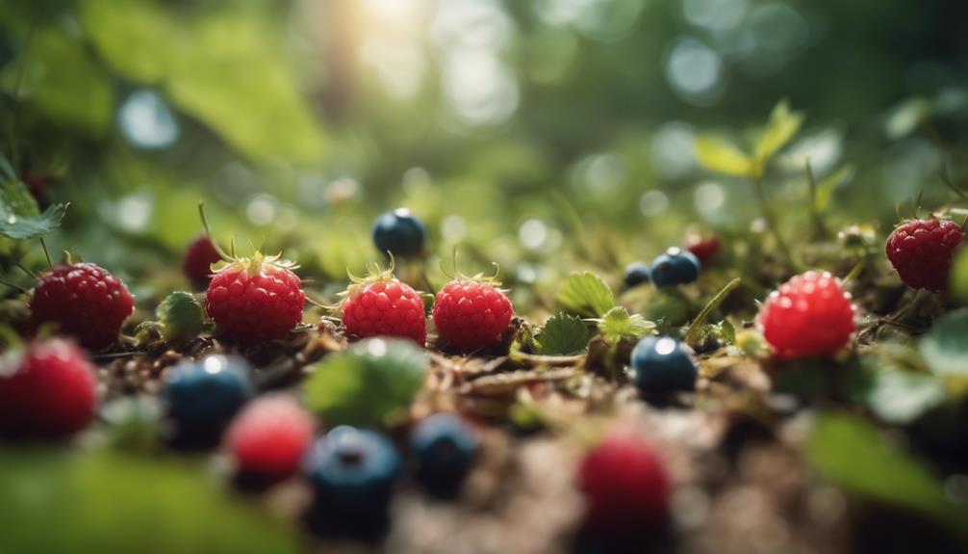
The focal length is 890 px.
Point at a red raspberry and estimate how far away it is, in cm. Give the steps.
Location: (83, 303)
Edge pixels: (34, 287), (127, 318)
Apparent size = sqrt((127 - 34)^2 + (318 - 287)^2) = 98 px
Real size: about 1.9 cm
Distance = focal length * real size / apparent size = 890 * 1.9 / 98 = 17.3 cm
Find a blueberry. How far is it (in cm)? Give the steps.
Location: (352, 473)
Edge pixels: (329, 518), (372, 431)
Apparent size = sqrt((372 - 329)^2 + (518 - 431)^2) = 97 px
Real size: about 1.4 cm
Distance = focal length * real size / apparent size = 890 * 1.4 / 97 = 12.8 cm
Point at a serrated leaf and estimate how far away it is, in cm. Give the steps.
Location: (366, 382)
Edge pixels: (306, 404), (426, 359)
Apparent size = sqrt((426 - 306)^2 + (404 - 359)^2) = 128 px
Real size: about 2.1 cm
Distance = focal length * real size / apparent size = 890 * 2.1 / 128 = 14.6 cm
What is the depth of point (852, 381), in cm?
14.5
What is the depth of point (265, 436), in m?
0.132
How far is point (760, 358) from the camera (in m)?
0.162
